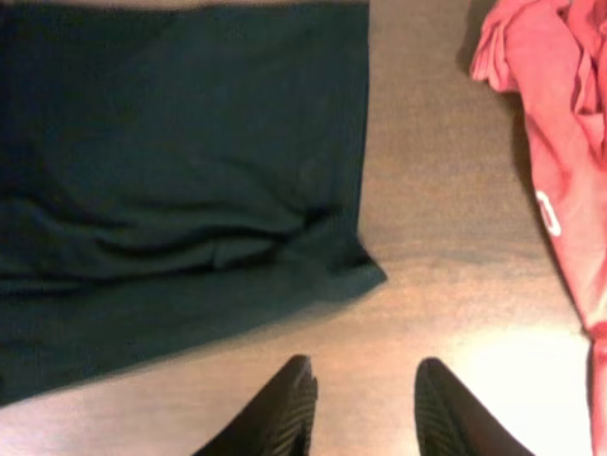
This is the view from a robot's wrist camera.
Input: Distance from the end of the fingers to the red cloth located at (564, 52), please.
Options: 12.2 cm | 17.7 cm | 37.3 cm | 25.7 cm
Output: 37.3 cm
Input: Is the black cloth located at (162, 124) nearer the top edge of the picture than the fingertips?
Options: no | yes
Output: yes
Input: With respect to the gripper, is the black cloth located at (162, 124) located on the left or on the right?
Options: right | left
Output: left
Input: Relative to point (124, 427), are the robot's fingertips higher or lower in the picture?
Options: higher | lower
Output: higher
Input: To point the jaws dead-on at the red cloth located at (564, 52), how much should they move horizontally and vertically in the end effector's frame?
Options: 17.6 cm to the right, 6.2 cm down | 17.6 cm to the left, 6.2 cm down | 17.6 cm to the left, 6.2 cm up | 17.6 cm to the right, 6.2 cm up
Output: 17.6 cm to the right, 6.2 cm up
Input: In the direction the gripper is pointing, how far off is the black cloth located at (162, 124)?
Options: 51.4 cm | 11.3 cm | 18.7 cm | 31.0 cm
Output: 31.0 cm
